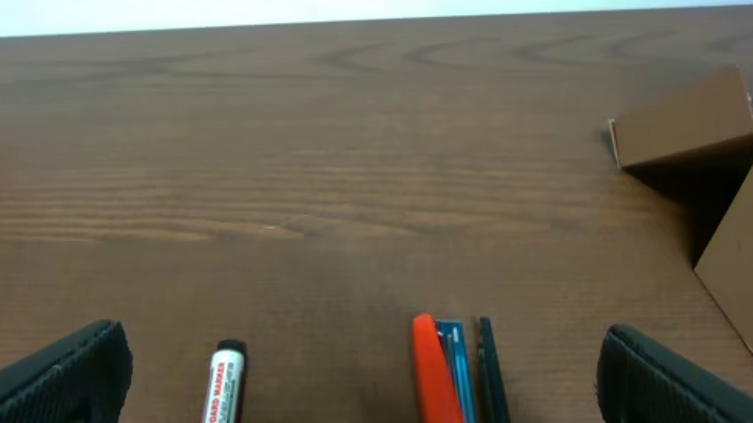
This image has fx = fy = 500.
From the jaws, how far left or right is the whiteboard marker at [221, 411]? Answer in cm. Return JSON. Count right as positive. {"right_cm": -6.1}
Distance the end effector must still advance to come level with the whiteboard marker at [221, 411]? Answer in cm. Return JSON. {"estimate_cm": 8.6}
